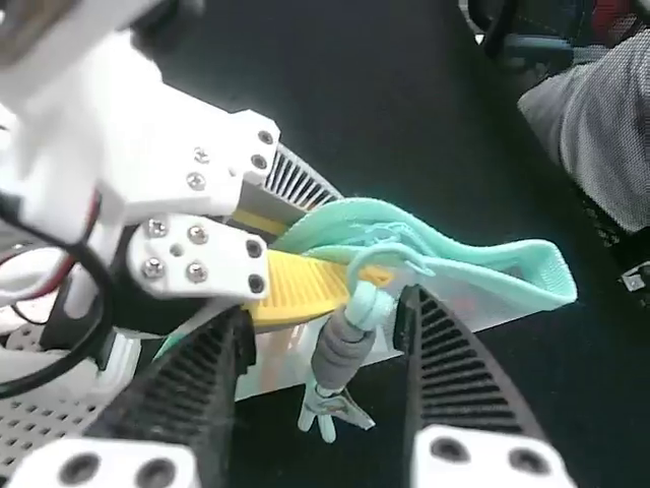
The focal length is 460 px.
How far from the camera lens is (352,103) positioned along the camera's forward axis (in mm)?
499

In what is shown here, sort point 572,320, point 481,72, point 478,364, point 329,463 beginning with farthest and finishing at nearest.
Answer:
point 481,72 → point 572,320 → point 329,463 → point 478,364

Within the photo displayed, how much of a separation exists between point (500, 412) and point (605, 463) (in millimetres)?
367

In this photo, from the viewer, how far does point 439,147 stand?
495 millimetres

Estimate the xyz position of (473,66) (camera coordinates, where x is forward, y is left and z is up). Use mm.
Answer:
(584, -195, 216)

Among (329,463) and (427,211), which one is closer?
(329,463)

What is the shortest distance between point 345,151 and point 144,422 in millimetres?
397

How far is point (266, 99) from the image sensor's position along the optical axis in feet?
1.551

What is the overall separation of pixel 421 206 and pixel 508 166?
0.131 meters

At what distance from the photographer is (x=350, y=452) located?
1.057 ft

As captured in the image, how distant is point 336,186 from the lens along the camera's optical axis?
1.420 ft

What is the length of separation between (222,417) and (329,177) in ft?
1.179

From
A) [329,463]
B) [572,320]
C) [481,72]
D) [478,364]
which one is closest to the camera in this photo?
[478,364]

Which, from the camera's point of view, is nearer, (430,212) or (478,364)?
(478,364)

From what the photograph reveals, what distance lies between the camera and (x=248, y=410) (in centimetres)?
32.1

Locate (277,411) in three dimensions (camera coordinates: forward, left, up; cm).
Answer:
(32.5, 2.9, -12.1)

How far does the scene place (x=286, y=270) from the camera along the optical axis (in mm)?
155

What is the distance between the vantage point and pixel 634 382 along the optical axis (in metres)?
0.408

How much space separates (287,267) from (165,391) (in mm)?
68

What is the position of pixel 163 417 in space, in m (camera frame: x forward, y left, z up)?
(0.088, 0.030, -0.034)

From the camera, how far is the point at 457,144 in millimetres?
505

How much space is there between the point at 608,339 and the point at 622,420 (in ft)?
0.237

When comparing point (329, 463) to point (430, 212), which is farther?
point (430, 212)
